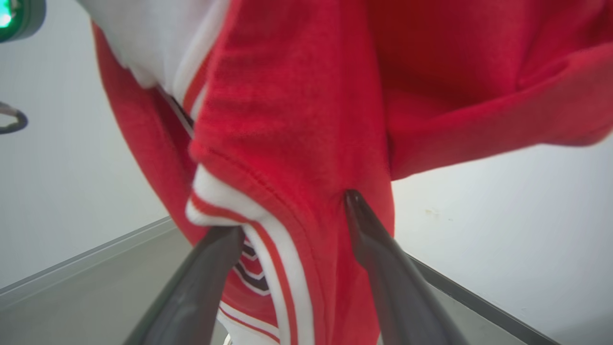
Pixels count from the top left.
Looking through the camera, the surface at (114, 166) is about 62.2 cm away.
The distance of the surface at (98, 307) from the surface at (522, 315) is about 99.6 cm.
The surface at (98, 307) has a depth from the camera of 56.9 cm.
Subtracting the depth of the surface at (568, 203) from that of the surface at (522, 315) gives 11.8 cm.
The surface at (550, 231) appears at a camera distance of 39.5 cm.
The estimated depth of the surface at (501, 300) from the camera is 50.7 cm.
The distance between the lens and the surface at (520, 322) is 48.9 cm.
